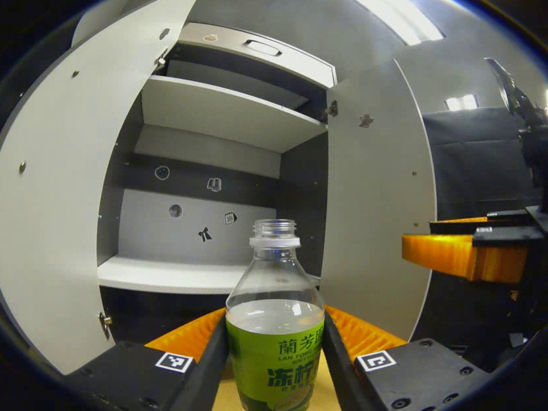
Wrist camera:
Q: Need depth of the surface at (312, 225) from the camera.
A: 54.0 cm
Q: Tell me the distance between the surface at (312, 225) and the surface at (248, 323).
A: 45.2 cm
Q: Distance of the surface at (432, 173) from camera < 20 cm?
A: No
